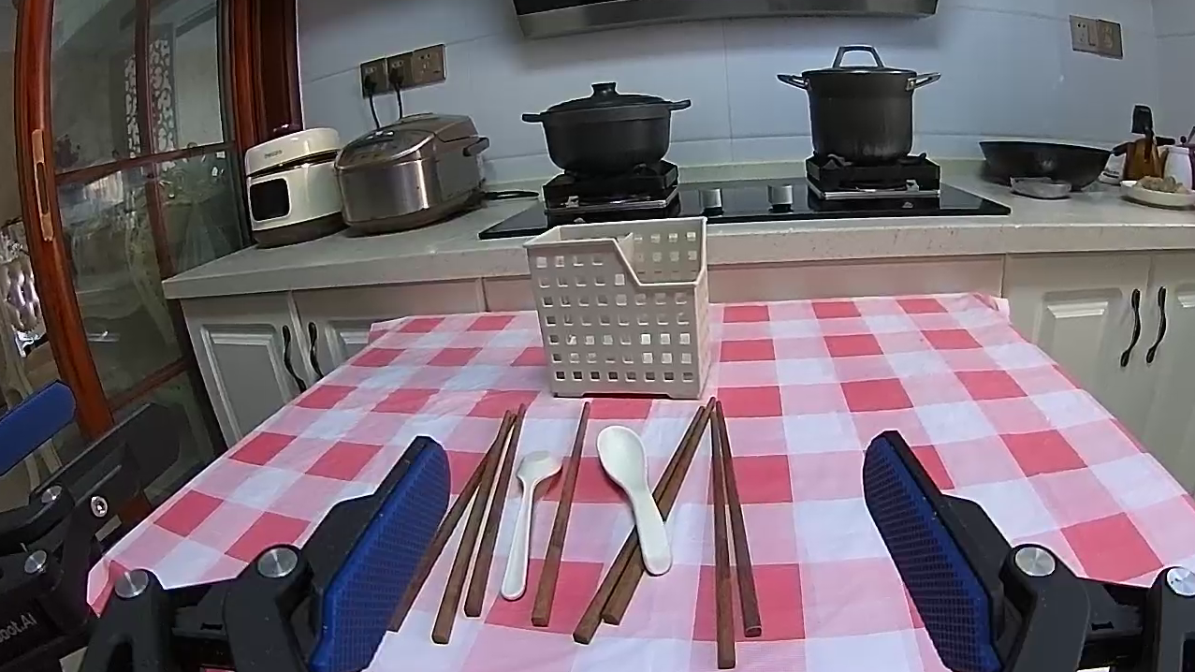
**Question:** The darker chopstick at (573, 463) or the white perforated utensil basket at (619, 294), farther from camera?
**Answer:** white perforated utensil basket

**Question:** What is the depth value of the large spoon at (619, 446), in centimetres? Just the number.
**Answer:** 41.0

**Question:** how wide would u say the white perforated utensil basket at (619, 294) is
[centimetres] Just the number.
**Answer:** 14.8

**Question:** What depth does the camera see the rice cooker at (287, 171) at, in centimetres? Just the number.
**Answer:** 101.9

